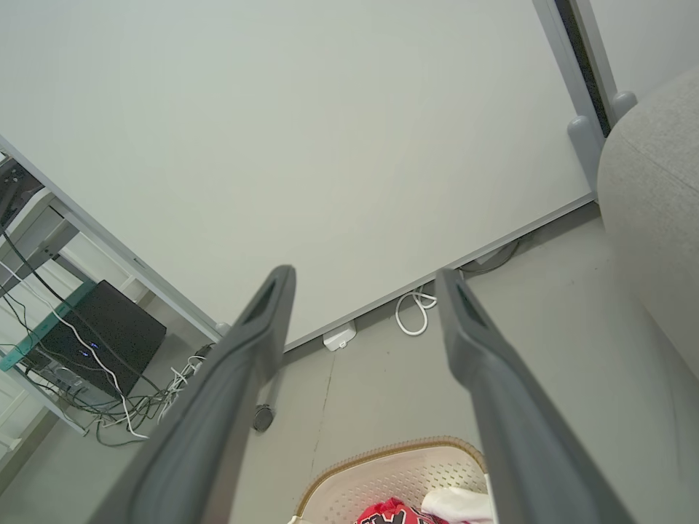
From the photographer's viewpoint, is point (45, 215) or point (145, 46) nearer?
point (145, 46)

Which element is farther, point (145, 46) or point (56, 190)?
point (56, 190)

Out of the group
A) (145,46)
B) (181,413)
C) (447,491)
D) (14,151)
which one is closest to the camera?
(181,413)

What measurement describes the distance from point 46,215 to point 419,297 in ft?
3.570

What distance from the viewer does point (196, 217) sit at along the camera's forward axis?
801 millimetres

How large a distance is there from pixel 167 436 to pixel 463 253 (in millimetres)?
791

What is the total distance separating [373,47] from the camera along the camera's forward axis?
1.907ft

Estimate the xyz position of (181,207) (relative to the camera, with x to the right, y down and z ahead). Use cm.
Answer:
(-36.7, -11.9, 78.9)

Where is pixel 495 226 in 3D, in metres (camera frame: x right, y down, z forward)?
(0.313, -0.076, 0.750)

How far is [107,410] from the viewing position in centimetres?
175.2

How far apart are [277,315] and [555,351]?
0.640m

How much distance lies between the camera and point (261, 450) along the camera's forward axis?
2.937ft

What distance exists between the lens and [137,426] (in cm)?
145.9

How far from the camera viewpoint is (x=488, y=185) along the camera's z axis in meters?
0.700

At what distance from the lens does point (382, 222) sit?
2.523 ft

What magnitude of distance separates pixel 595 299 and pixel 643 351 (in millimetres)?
128

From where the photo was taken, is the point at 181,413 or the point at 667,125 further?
the point at 667,125

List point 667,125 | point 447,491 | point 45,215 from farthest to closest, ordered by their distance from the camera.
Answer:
1. point 45,215
2. point 447,491
3. point 667,125

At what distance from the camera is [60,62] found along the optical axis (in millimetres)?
639

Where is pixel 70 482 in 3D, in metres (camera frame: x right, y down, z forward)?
(-1.185, 0.936, 1.505)

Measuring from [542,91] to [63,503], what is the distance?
211.2 cm

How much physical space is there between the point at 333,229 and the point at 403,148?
0.758ft

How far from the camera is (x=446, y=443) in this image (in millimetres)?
431
